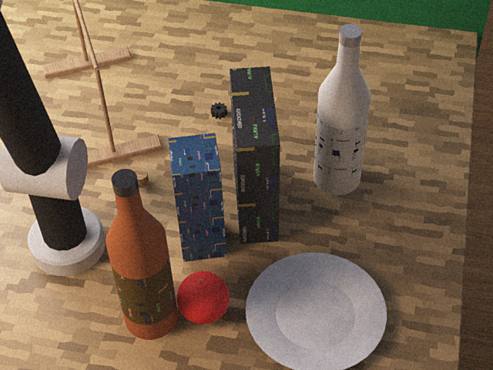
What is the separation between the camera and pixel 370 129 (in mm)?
1435

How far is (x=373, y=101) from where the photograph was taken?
58.27 inches

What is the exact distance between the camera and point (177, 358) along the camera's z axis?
3.804ft

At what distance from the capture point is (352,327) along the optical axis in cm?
118.1

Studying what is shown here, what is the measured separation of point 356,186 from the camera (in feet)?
4.425

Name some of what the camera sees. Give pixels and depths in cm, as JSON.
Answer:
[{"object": "cylinder", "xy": [142, 177], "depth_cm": 134.8}]

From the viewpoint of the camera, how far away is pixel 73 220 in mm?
1204

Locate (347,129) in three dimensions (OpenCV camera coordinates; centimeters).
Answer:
(14.8, -8.0, 123.0)

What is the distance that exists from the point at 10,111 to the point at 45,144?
3.66 inches

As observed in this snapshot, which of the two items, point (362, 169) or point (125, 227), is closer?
point (125, 227)

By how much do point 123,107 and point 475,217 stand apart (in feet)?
4.480

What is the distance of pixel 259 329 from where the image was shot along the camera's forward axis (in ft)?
3.842

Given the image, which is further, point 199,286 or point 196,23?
point 196,23

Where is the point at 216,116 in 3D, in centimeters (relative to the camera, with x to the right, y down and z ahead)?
(-5.1, -11.8, 145.6)

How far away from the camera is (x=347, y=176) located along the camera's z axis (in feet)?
4.300

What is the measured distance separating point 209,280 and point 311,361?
0.177m

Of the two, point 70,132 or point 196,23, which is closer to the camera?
point 70,132

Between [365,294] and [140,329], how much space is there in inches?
12.71
